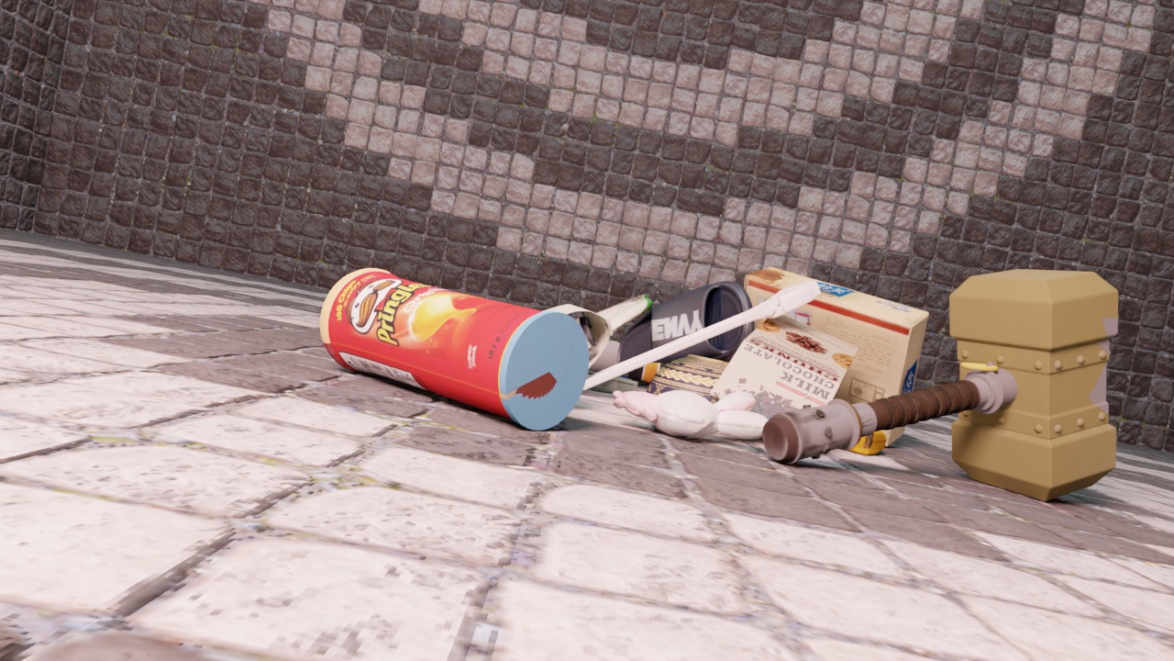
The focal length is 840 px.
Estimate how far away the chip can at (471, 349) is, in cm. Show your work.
Opposite edges: (325, 296), (585, 385)
Real size across the line of sight ≈ 20.5 cm
Size in pixels = √((585 − 325)² + (385 − 296)²) = 275 px
Depth = focal length × real size / size in pixels = 840 × 20.5 / 275 = 62.6 cm
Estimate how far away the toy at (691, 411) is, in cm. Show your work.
Opposite edges: (630, 412), (765, 416)
Real size across the line of sight ≈ 11.0 cm
Size in pixels = √((765 − 630)² + (416 − 412)²) = 135 px
Depth = focal length × real size / size in pixels = 840 × 11.0 / 135 = 68.4 cm
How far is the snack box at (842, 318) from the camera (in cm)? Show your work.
Opposite edges: (743, 282), (925, 333)
Real size across the line of sight ≈ 22.3 cm
Size in pixels = √((925 − 743)² + (333 − 282)²) = 189 px
Depth = focal length × real size / size in pixels = 840 × 22.3 / 189 = 99.1 cm
